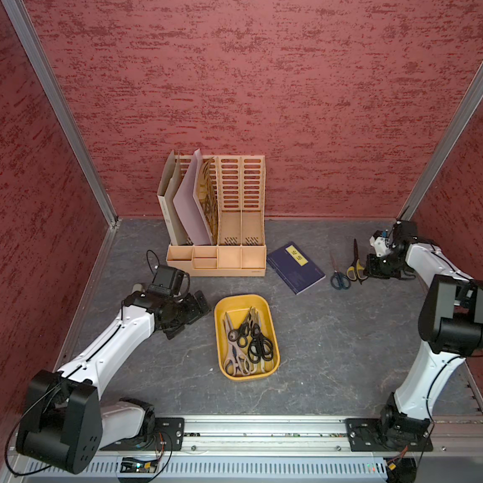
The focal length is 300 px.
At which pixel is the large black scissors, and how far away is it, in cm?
(259, 347), 85.7 cm
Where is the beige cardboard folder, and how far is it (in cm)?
(172, 218), 92.9 cm
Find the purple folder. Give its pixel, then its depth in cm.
(186, 202), 95.7 cm
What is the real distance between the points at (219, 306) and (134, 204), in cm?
58.7
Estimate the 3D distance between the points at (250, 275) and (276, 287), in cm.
9.9
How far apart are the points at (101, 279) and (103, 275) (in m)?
0.018
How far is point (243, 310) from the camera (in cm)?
96.3
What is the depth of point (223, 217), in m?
1.234
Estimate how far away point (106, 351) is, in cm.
48.5
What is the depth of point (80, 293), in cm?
106.6
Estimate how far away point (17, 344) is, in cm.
75.5
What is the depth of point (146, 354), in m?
0.889
